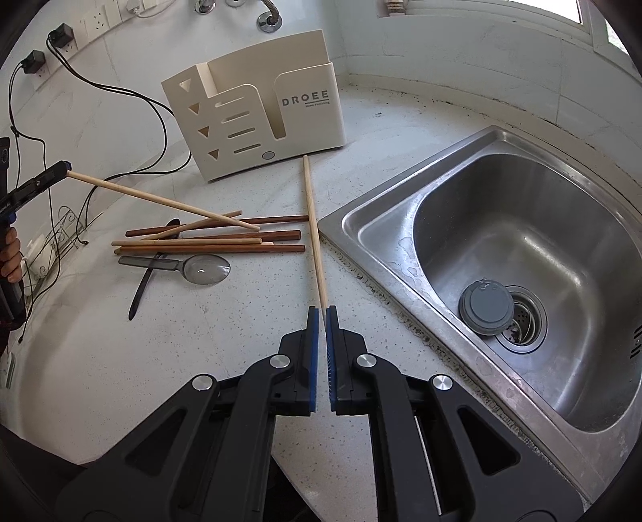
depth to point x=262, y=143	0.290 m
farther one between point x=265, y=255 and point x=159, y=75	Point x=159, y=75
estimated depth of point x=468, y=153	0.260 m
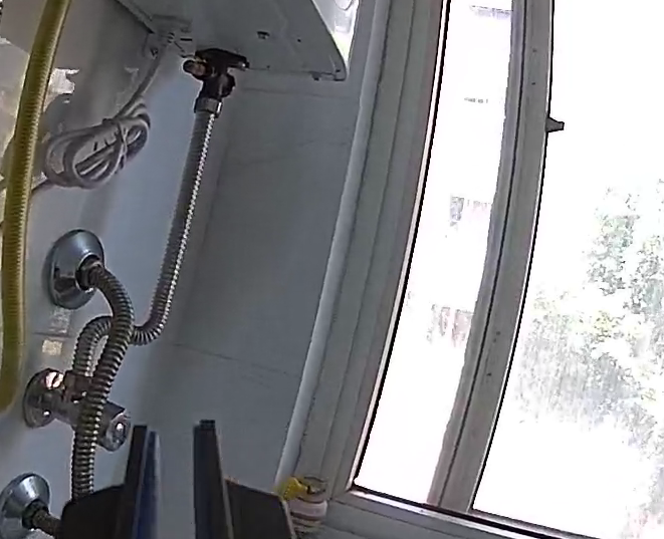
depth to point x=18, y=304	0.336 m
farther one between point x=554, y=73 and point x=199, y=7	Point x=554, y=73
estimated depth of point x=234, y=29	0.457 m
